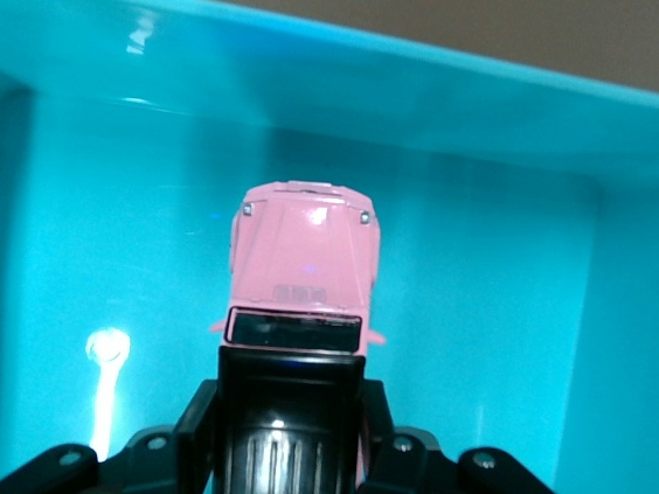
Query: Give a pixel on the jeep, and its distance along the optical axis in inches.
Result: x=304, y=266, 5.9 in
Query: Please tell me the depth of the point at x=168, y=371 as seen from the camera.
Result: The depth is 8.4 in.
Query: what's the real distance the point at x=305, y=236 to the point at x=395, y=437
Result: It's about 2.7 in.
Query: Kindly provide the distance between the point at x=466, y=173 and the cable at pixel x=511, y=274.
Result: I don't see any cable in this image.
